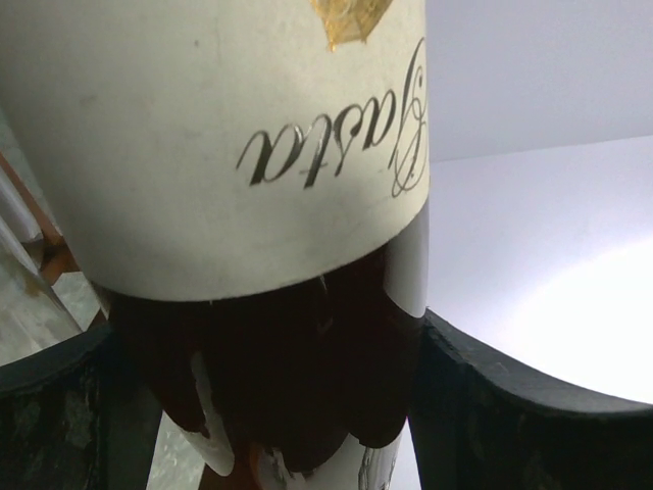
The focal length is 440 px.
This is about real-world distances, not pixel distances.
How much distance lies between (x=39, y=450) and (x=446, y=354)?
7.9 cm

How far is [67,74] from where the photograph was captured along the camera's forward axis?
6.5 centimetres

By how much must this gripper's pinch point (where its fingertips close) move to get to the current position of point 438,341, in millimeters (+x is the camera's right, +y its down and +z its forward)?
(39, 4, -44)

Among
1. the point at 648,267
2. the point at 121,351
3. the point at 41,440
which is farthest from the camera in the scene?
the point at 648,267

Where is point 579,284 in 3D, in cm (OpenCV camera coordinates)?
(43.4, 6.8, 77.4)

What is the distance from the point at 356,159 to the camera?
0.080m

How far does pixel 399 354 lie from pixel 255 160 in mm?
63

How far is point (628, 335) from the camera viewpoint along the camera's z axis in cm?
75.8

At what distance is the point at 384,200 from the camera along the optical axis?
0.288 ft

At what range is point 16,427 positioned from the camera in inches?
2.44

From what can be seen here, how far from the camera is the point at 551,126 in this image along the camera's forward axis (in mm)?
727

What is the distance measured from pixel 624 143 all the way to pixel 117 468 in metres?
0.909

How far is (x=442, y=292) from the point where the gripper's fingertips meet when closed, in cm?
70.4

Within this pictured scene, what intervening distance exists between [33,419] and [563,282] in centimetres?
84.6

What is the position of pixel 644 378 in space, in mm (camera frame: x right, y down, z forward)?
(528, 222, 749)

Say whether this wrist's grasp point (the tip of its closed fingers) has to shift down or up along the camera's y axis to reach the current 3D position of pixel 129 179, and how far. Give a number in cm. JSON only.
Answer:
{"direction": "up", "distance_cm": 2.9}

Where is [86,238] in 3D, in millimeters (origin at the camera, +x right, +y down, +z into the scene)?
(-46, -1, 82)

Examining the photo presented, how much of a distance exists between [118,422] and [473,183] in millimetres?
802

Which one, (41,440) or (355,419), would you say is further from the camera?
(355,419)

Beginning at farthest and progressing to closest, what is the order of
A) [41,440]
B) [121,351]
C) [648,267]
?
1. [648,267]
2. [121,351]
3. [41,440]

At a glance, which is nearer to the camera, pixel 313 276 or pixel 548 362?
pixel 313 276

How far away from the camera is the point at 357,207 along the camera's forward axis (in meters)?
0.085

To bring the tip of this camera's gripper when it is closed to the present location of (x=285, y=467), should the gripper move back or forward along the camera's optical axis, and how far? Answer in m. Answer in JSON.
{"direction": "back", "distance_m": 0.036}

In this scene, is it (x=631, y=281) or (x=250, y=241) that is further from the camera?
(x=631, y=281)

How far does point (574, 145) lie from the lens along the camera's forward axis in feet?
2.601

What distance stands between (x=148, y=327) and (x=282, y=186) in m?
0.042

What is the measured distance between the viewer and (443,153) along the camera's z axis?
808mm
